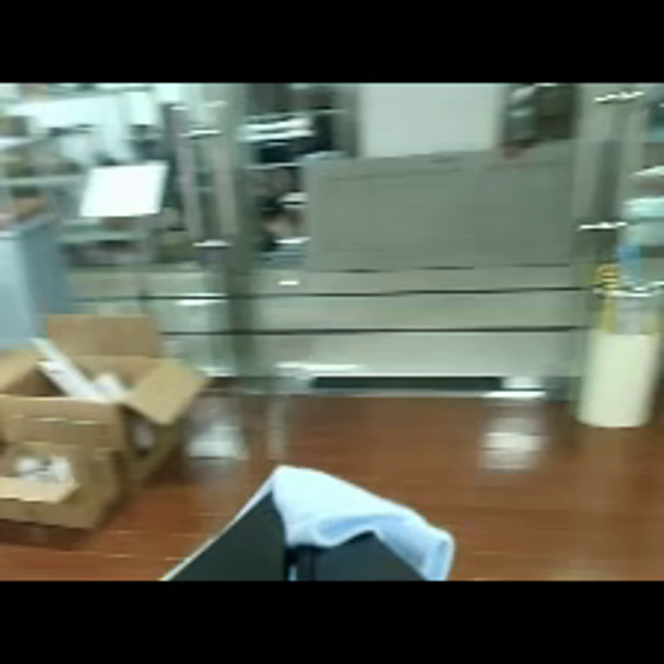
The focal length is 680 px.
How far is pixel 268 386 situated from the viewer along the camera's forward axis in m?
1.02

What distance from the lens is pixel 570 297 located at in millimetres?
897

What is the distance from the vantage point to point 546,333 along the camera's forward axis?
92.6cm

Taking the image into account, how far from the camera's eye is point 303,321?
0.97m

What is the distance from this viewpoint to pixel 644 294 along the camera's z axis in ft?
2.65

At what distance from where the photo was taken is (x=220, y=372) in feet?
3.36

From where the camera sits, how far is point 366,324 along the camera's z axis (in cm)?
96.2

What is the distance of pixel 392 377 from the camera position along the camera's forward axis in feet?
3.25
